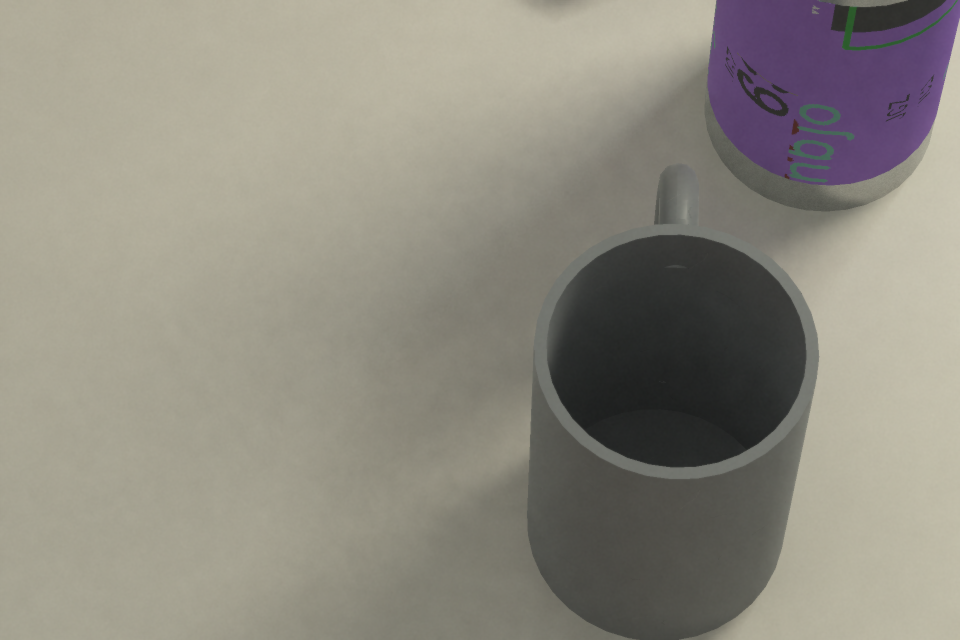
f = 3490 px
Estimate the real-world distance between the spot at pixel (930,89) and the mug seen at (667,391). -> Approximately 4.2 inches
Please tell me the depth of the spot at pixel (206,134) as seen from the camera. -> Approximately 38.4 inches
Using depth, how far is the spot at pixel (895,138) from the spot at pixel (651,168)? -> Approximately 2.9 inches
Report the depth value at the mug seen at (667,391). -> Approximately 36.4 inches
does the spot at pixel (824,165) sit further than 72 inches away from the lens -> No
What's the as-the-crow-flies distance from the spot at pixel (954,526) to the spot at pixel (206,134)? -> Approximately 9.2 inches
